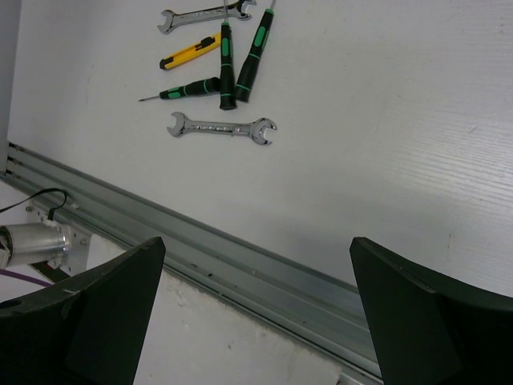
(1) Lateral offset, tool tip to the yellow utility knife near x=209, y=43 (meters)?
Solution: left 0.056 meters
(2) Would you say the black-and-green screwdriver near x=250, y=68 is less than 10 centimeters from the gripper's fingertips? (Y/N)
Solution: N
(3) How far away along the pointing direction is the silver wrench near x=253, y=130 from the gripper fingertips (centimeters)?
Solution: 19.9 centimeters
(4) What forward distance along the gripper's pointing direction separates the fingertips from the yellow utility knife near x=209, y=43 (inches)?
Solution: 11.8 inches
